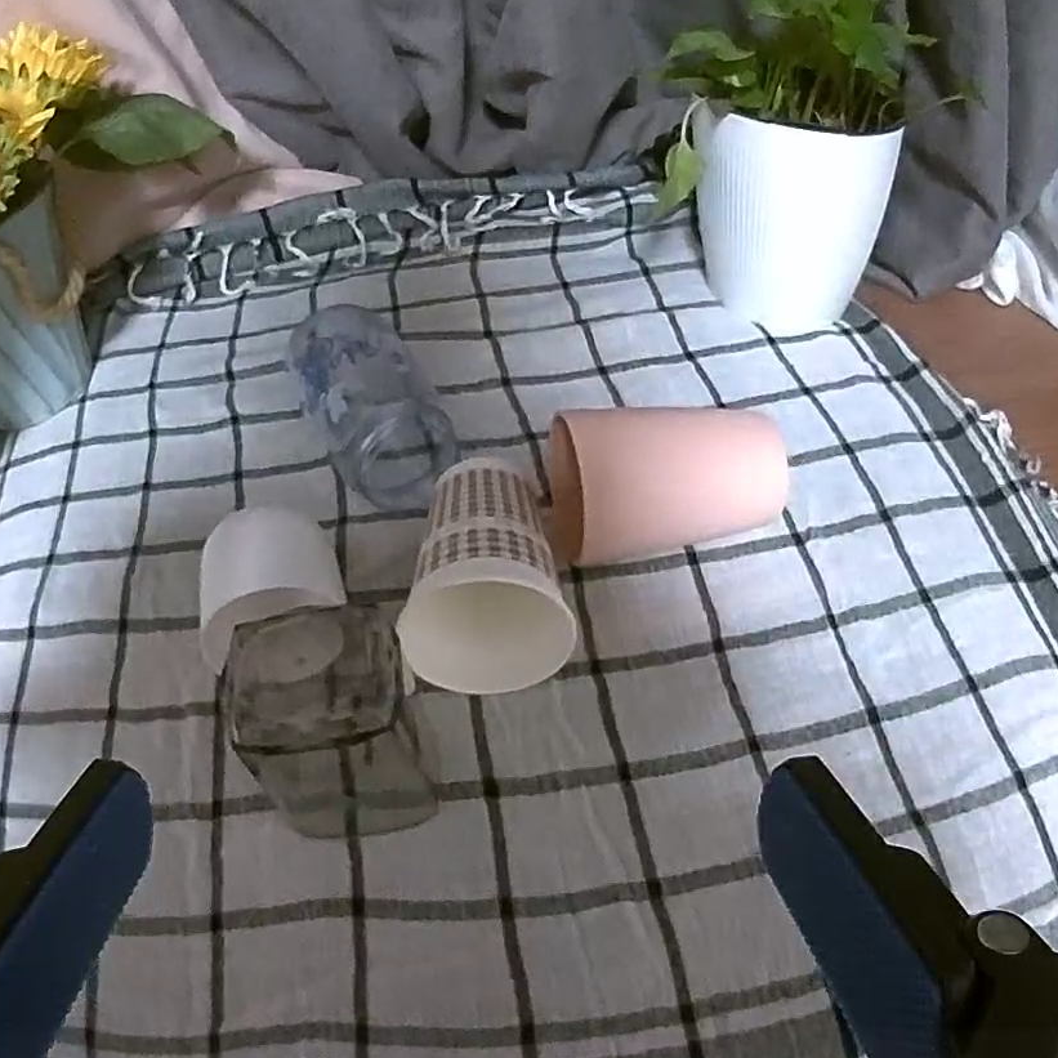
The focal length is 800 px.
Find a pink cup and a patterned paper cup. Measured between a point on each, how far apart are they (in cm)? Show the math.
Pink cup: at (669, 482), depth ~ 34.6 cm
Patterned paper cup: at (489, 579), depth ~ 30.5 cm
Difference across the image ~ 9.3 cm
Depth difference = 34.6 - 30.5 = 4.1 cm
Total distance = sqrt(difference across the image**2 + depth difference**2) = sqrt(9.3**2 + 4.1**2) = 10.2 cm
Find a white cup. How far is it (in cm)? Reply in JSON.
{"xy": [263, 579], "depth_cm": 32.5}
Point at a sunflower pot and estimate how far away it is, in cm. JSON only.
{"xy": [12, 340], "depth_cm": 47.2}
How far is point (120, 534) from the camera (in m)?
0.444
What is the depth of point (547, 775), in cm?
32.2
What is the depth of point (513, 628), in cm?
33.0
